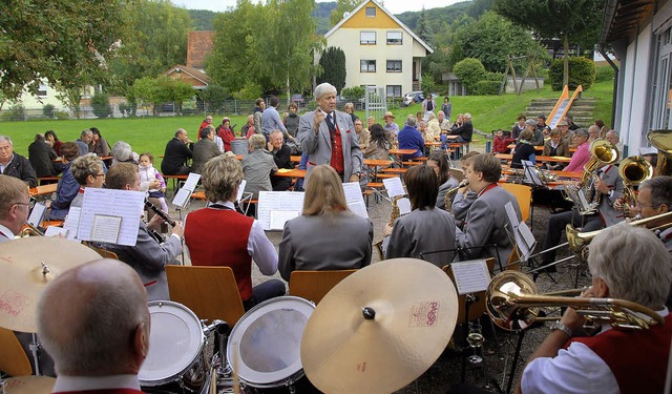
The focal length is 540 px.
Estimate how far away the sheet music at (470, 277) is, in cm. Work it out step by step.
Edges: (453, 280), (489, 272)
True size ≈ 22.1 cm
Apparent size = √((489 - 453)² + (280 - 272)²) = 37 px
Depth = focal length × true size / apparent size = 540 × 22.1 / 37 = 322.5 cm
